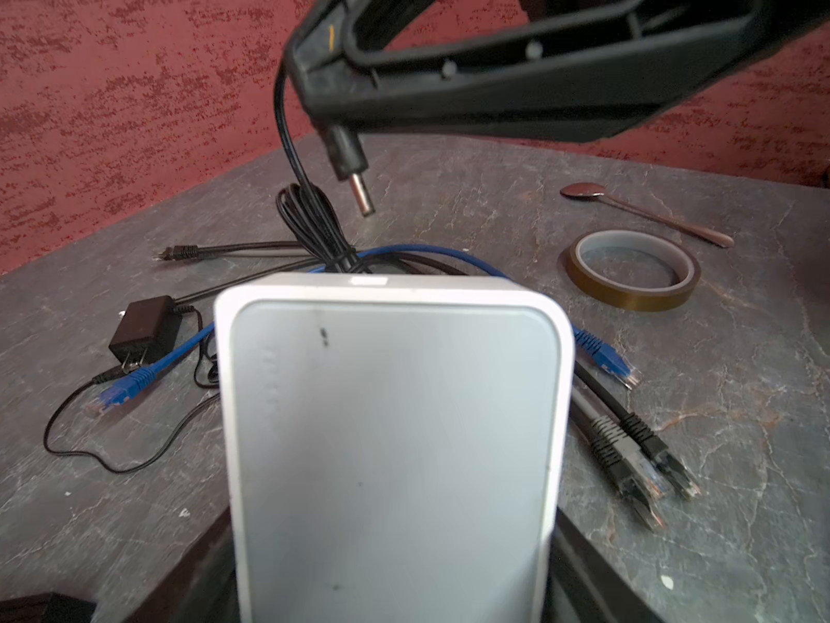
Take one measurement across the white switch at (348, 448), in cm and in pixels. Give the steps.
Actual span ~ 6.6 cm
Endpoints: (225, 448), (564, 448)
Span in pixels = 564 - 225 = 339 px
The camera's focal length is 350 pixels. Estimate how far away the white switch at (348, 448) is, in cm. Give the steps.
Distance = focal length * actual span / span in pixels = 350 * 6.6 / 339 = 6.8 cm
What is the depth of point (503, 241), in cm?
35.4
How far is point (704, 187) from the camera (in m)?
0.39
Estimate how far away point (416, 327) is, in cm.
6.5
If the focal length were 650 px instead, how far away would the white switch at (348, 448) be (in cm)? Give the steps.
Distance = focal length * actual span / span in pixels = 650 * 6.6 / 339 = 12.7 cm
